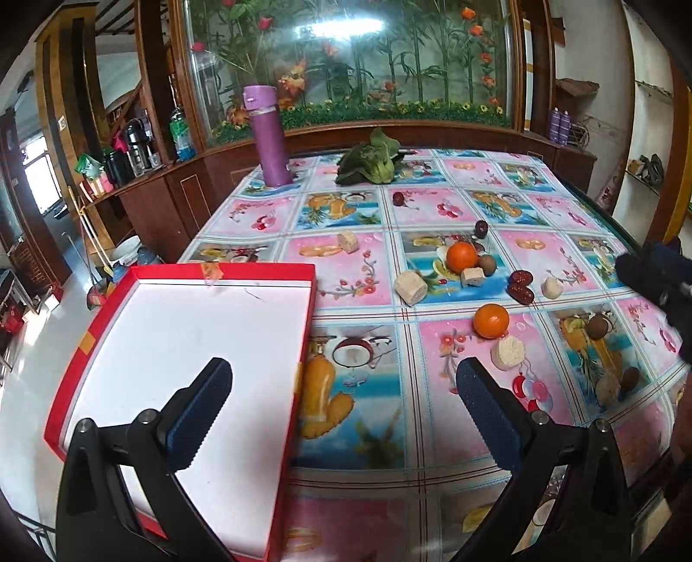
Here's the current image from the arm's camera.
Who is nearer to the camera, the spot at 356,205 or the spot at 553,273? the spot at 553,273
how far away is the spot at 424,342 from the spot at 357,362 around 5.9 centimeters
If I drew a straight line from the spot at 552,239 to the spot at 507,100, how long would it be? around 135.5 centimeters
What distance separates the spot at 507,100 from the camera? around 100.8 centimeters
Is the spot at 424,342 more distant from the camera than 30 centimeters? no
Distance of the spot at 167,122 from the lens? around 104.4 centimeters
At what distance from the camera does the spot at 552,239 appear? around 30.3 centimeters
